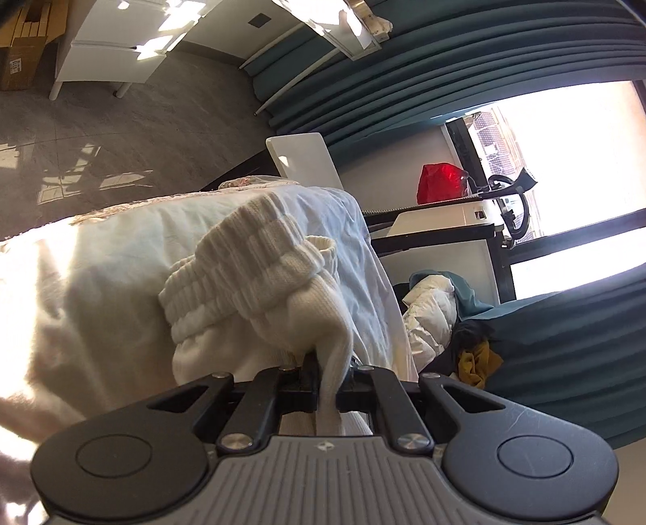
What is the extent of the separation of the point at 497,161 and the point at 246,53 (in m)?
1.631

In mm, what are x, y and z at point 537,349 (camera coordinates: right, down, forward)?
(1218, 380, 1438)

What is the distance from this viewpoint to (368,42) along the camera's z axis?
42.08 inches

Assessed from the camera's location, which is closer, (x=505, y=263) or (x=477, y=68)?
(x=477, y=68)

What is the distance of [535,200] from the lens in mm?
1416

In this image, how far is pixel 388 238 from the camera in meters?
0.905

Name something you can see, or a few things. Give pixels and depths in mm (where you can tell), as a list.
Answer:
- white chair (303, 160): 1005 mm
- white knitted garment (258, 266)
- pale sheet (101, 263)
- red bag (439, 181): 1278 mm

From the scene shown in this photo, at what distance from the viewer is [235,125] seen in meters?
1.427

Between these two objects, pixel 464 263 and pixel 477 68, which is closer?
pixel 477 68

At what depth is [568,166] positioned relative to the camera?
1.244 meters

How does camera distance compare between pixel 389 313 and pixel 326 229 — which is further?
pixel 389 313

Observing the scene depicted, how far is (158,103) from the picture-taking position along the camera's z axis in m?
1.006

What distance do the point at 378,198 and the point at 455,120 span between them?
0.645 meters

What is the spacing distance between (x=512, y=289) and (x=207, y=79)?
2.135m

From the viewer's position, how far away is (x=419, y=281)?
4.582 ft

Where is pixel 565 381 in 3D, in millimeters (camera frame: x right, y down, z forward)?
(1502, 617, 1407)

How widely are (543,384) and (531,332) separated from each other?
447 mm

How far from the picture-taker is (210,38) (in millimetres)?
1134
